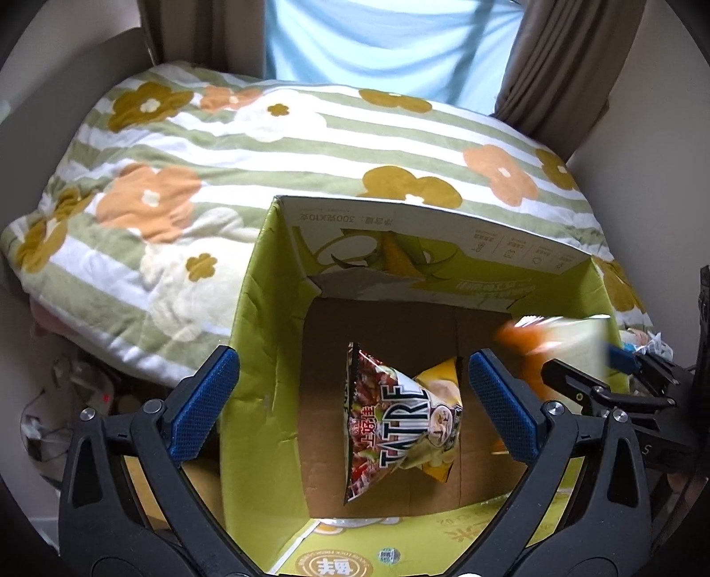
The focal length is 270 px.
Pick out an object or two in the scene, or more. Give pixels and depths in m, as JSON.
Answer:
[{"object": "TATRE snack bag", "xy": [394, 417], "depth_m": 0.159}, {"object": "striped floral quilt", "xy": [221, 168], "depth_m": 0.576}, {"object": "open green cardboard box", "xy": [261, 355], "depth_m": 0.152}]

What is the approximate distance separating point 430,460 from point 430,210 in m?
0.184

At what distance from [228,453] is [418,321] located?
0.214 m

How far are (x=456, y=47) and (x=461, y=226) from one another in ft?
4.098

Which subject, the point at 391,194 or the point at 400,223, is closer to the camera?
the point at 400,223

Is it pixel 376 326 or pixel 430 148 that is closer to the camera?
pixel 376 326

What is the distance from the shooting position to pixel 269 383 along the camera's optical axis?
164 millimetres

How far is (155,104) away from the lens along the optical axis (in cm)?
57.8

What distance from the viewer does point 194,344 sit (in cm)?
39.0

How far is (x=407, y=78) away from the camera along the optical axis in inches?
40.73

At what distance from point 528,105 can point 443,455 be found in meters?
1.390

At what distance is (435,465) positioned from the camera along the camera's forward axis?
17.1cm

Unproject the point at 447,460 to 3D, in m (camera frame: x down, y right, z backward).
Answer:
(0.148, 0.073, -0.167)

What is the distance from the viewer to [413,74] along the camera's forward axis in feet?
3.312

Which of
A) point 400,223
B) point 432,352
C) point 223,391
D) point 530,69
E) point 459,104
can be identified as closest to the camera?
point 223,391

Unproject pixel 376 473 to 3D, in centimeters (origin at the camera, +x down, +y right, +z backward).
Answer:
(13.5, 1.5, -14.6)

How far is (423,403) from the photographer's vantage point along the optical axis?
0.160 meters

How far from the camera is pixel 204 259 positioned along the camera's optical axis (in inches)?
17.92
